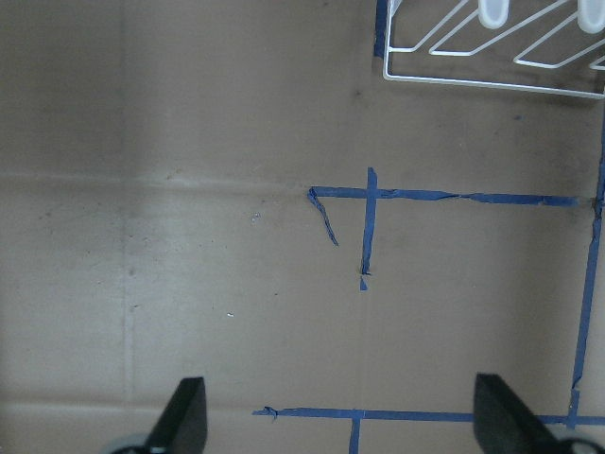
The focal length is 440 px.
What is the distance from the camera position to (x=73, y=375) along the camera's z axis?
1.552 feet

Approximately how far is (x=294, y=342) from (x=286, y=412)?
0.264 feet

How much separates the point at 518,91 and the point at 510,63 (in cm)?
2.8

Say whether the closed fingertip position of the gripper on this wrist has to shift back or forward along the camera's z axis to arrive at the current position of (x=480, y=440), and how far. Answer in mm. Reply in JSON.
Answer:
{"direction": "back", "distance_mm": 19}

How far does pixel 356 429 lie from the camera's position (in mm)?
486

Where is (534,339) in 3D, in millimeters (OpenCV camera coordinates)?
(249, 121, 475)

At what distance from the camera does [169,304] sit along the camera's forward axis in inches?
18.31

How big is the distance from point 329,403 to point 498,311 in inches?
8.19

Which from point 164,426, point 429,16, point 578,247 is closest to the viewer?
point 164,426

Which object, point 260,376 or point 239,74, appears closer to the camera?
point 239,74

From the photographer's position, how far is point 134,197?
45.0cm

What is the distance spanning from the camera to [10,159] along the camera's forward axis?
444 mm

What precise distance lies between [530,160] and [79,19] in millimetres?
473

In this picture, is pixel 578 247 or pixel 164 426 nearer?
pixel 164 426

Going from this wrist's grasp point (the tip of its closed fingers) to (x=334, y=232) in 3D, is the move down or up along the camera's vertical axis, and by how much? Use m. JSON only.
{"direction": "up", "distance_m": 0.052}

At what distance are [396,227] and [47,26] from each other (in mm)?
401

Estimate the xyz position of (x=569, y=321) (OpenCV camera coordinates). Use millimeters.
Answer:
(286, 102, 474)

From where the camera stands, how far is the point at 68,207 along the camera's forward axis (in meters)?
0.451

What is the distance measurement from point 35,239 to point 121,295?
0.105 m

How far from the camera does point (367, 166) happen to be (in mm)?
450

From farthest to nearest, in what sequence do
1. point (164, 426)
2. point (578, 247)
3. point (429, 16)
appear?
point (578, 247)
point (429, 16)
point (164, 426)

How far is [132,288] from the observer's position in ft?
1.517

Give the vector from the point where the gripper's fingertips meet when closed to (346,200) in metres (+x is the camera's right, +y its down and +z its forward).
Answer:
(0.032, -0.086, 0.294)

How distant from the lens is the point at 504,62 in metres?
0.439

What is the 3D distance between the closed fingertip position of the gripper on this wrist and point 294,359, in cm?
32.7

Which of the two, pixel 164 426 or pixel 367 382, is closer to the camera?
pixel 164 426

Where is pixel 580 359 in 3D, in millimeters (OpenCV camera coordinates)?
(303, 145, 479)
